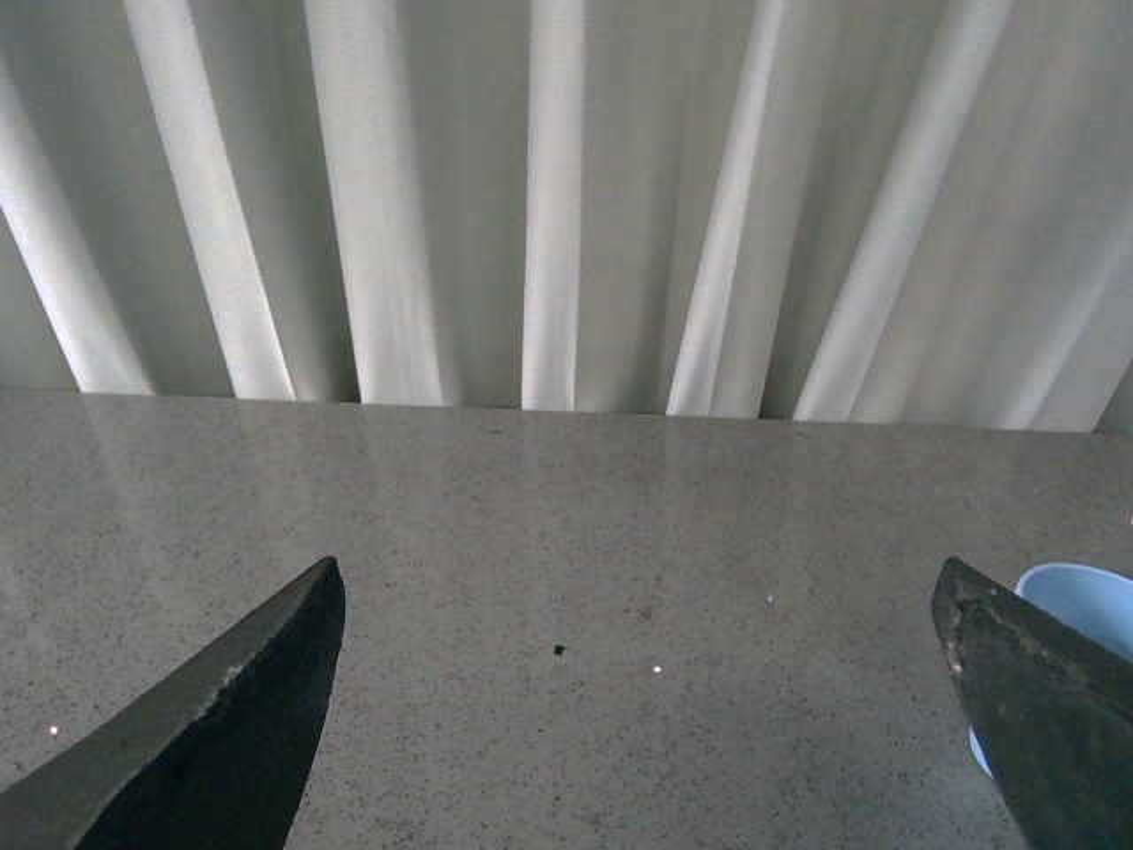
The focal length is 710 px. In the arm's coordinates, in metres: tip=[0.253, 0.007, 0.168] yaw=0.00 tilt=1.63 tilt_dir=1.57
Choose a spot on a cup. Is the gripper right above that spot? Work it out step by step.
Cup: at (1087, 597)
Where the gripper would land: below the picture
Offset right in the picture ~ 0.257 m
Offset up in the picture ~ 0.193 m
Picture right, in the arm's axes = (cos(yaw), sin(yaw)) = (cos(0.00), sin(0.00)) = (1.000, 0.000)
Picture up, in the arm's axes = (-sin(yaw), cos(yaw)) = (0.000, 1.000)
Move = offset right * picture right + offset up * picture up = 0.257 * (1.000, 0.000) + 0.193 * (0.000, 1.000) = (0.257, 0.193) m
Target = tip + move = (0.253, 0.007) + (0.257, 0.193) = (0.510, 0.200) m
Length of the move = sqrt(0.257**2 + 0.193**2) = 0.321 m
Lined up (within 0.02 m)? 0.321 >= 0.02, so no
